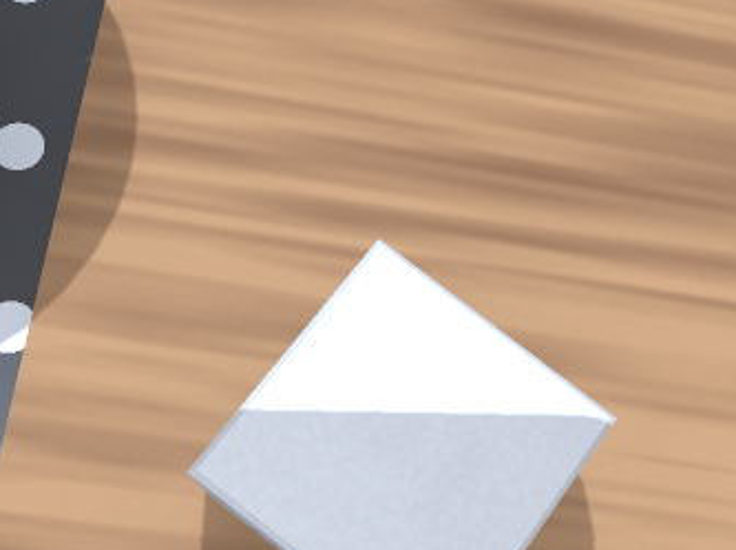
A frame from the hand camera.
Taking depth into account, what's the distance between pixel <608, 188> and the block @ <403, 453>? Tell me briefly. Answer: Approximately 6.8 cm.
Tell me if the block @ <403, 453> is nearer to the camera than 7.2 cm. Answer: No
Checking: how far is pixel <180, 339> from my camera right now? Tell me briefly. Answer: Depth: 13.2 cm.
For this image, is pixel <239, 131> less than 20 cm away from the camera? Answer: Yes
